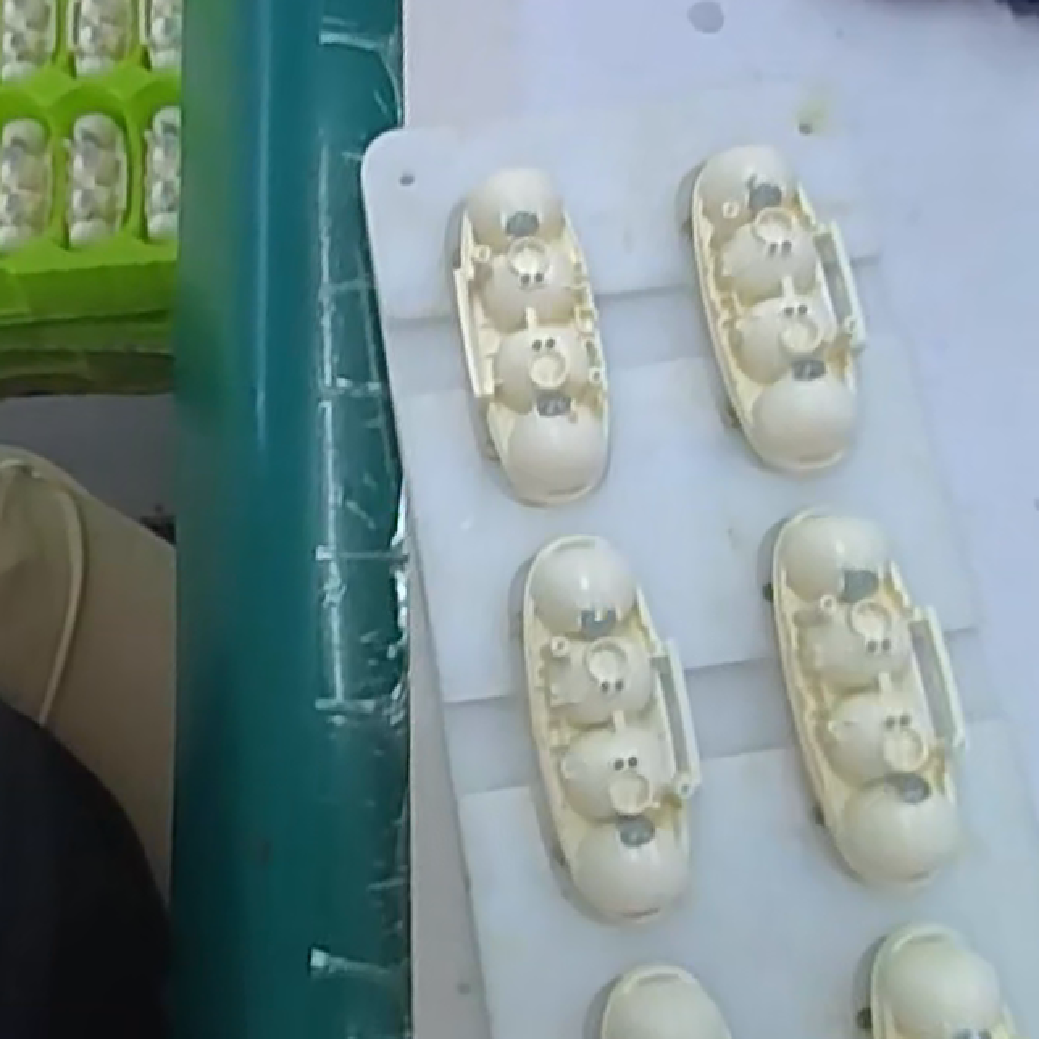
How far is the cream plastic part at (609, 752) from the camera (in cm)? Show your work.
Edge pixels: (576, 536), (647, 917)
Physical span ≈ 6.7 cm
Span in the image = √((647 − 576)² + (917 − 536)²) = 388 px
Focal length ≈ 1290 px
Depth = focal length × physical span ÷ span in the image = 1290 × 6.7 ÷ 388 = 22.3 cm
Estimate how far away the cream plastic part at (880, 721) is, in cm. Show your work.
Edge pixels: (831, 513), (915, 880)
Physical span ≈ 6.5 cm
Span in the image = √((915 − 831)² + (880 − 513)²) = 376 px
Depth = focal length × physical span ÷ span in the image = 1290 × 6.5 ÷ 376 = 22.3 cm
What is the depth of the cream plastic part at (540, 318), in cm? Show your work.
Edge pixels: (500, 171), (561, 505)
Physical span ≈ 6.3 cm
Span in the image = √((561 − 500)² + (505 − 171)²) = 340 px
Depth = focal length × physical span ÷ span in the image = 1290 × 6.3 ÷ 340 = 23.9 cm
